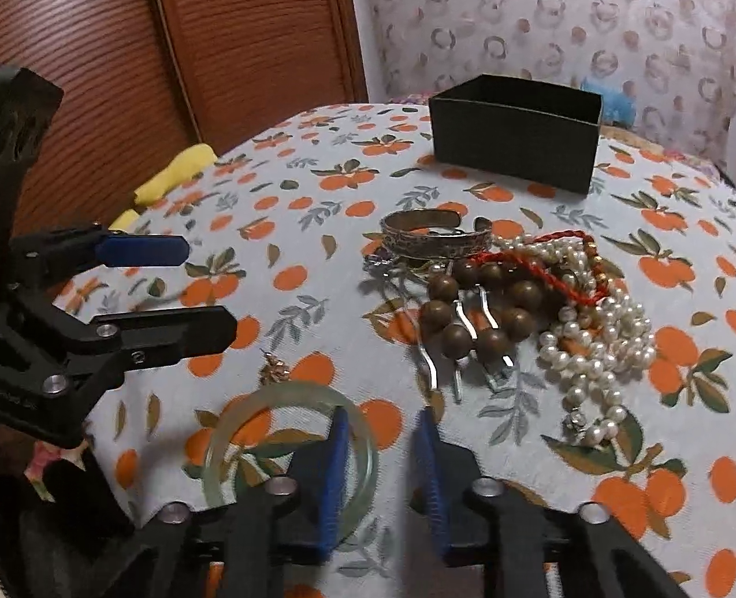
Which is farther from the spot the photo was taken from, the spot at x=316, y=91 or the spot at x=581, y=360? spot at x=316, y=91
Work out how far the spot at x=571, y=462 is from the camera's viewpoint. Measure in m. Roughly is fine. 0.10
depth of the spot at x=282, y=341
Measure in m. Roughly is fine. 0.17
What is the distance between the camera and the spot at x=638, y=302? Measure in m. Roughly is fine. 0.14
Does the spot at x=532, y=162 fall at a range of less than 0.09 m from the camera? no
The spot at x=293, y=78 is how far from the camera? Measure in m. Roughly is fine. 1.02
